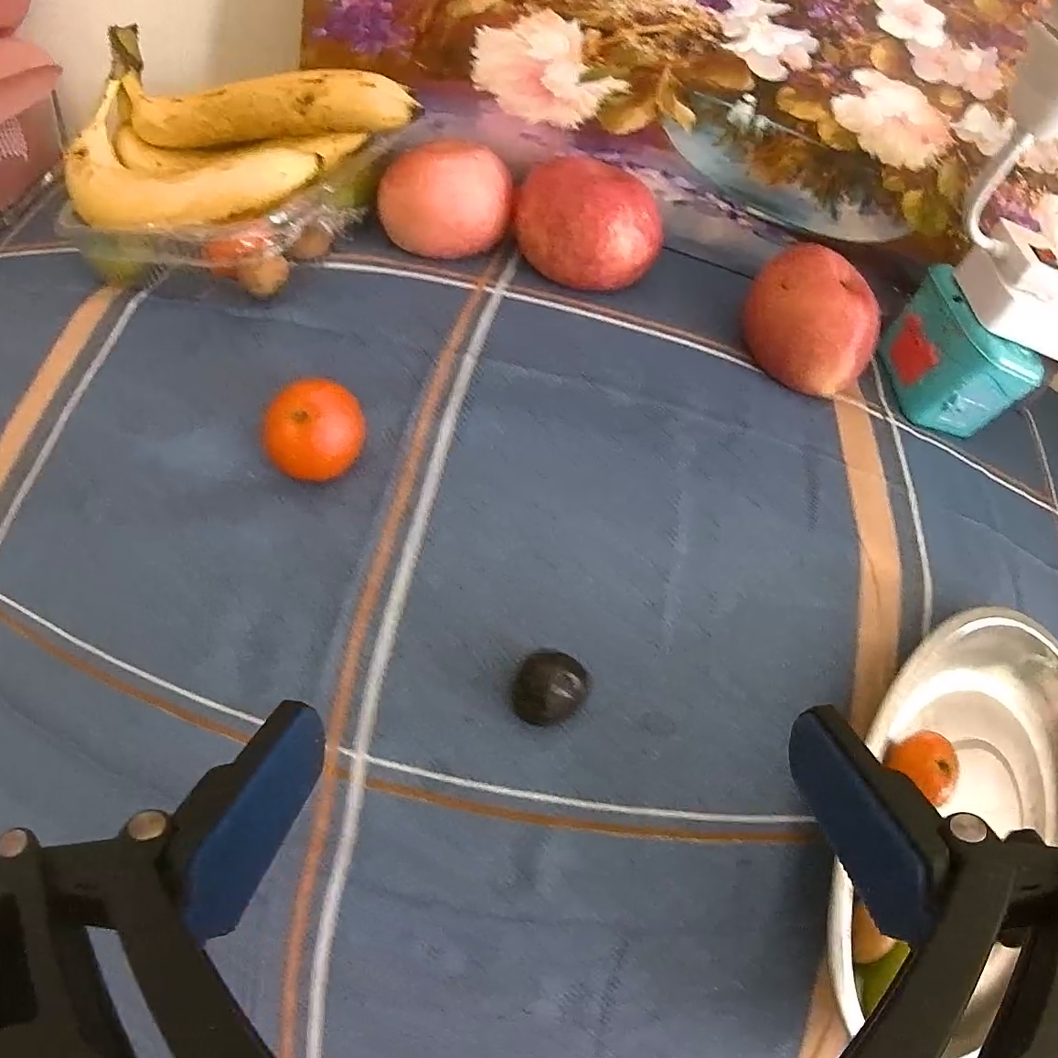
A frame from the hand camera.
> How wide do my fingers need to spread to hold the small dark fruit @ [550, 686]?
1.0 inches.
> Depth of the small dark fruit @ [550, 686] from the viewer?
6.8 inches.
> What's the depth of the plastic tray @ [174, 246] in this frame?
7.6 inches.
